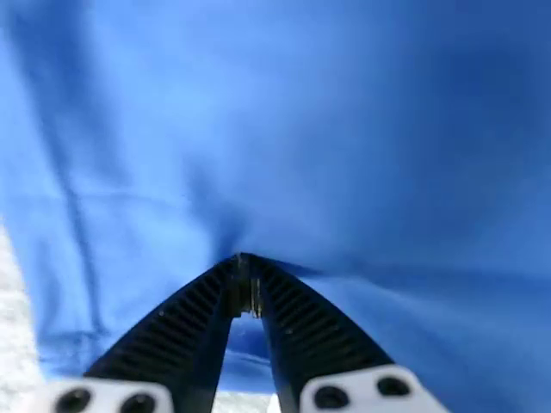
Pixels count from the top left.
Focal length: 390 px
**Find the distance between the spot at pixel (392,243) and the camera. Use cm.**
12.2cm

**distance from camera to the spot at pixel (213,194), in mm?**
115mm

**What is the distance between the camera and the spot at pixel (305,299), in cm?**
10.5cm

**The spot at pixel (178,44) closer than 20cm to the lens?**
yes

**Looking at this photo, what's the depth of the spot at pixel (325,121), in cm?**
10.5cm

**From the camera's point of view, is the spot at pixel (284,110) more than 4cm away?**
yes

